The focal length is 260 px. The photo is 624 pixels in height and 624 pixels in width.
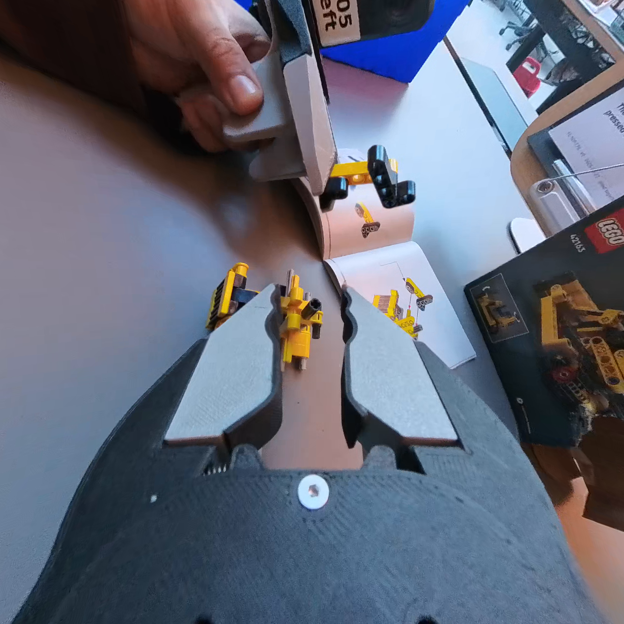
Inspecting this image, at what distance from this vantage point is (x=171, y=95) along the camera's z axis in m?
0.186

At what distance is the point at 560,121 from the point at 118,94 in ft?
1.205

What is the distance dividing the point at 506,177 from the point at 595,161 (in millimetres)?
166

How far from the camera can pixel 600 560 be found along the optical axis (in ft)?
0.635

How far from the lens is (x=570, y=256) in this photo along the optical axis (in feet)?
0.577

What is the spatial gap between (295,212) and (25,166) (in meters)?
0.176

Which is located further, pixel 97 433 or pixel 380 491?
pixel 97 433

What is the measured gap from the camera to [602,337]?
164mm

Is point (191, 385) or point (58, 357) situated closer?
point (191, 385)

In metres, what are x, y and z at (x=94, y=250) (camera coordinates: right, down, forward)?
(-0.133, -0.038, 0.161)

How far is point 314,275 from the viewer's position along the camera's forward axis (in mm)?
206

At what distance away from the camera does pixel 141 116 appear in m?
0.203

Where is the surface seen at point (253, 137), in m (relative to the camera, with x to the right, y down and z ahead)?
(-0.032, -0.096, 0.145)

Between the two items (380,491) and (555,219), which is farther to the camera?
(555,219)

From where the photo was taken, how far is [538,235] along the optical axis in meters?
0.331

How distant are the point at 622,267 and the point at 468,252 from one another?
0.434ft

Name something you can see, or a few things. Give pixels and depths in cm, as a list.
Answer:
- blue bin [388,50]: 32.7 cm
- clipboard [574,135]: 22.8 cm
- black set box [557,321]: 18.5 cm
- beam [351,172]: 13.2 cm

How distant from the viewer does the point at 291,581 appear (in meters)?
0.040
